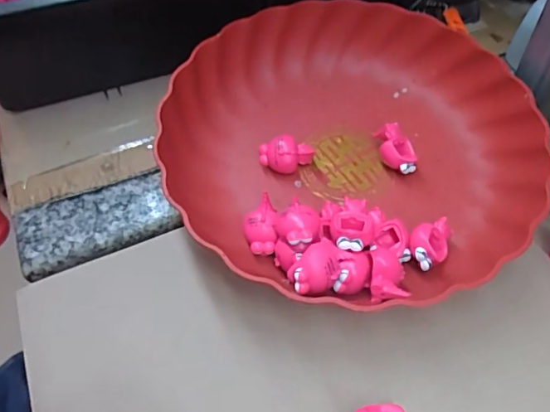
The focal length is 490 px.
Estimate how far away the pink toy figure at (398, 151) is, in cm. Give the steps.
Edges: (386, 123), (407, 174)
Physical size ≈ 3.9 cm
Size in pixels = √((407 − 386)² + (174 − 123)²) = 55 px
Distance = focal length × physical size ÷ size in pixels = 490 × 3.9 ÷ 55 = 34.7 cm
